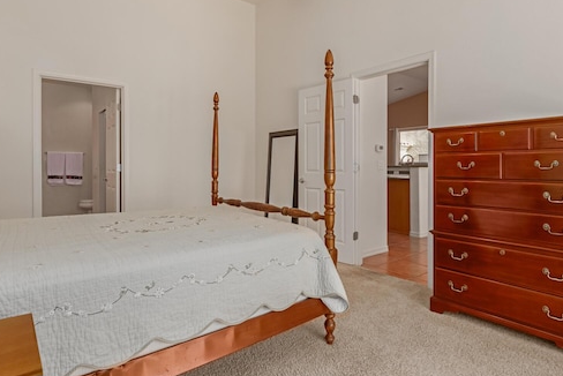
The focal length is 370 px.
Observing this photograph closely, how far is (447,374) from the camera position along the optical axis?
2.04 meters

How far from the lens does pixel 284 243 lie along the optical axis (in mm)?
2006

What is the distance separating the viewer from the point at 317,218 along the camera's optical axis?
2356 millimetres

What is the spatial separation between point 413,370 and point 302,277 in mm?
786

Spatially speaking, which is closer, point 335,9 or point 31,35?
point 31,35

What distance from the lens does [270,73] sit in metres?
4.95

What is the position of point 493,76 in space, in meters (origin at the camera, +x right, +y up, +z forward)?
(1.71, 0.90, 2.93)

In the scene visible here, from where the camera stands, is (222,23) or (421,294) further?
(222,23)

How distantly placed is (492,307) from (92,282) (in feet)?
8.06

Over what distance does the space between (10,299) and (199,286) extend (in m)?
0.68

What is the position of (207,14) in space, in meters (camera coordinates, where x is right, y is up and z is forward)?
(-0.96, 2.25, 4.60)

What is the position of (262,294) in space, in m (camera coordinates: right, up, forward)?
(-0.10, -0.53, 1.88)

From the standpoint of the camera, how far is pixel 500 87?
2.89m

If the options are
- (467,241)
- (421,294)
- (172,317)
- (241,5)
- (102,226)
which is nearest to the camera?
(172,317)

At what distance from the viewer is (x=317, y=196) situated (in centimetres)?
440

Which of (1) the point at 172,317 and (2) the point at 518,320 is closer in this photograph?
(1) the point at 172,317

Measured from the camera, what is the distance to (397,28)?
3562mm

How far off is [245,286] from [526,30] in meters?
2.79

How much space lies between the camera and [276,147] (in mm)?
4955

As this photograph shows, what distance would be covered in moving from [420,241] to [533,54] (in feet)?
10.6

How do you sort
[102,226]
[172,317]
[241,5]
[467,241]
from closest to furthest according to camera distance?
[172,317] < [102,226] < [467,241] < [241,5]

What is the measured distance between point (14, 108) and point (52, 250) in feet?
8.49

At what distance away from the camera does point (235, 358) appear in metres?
2.19
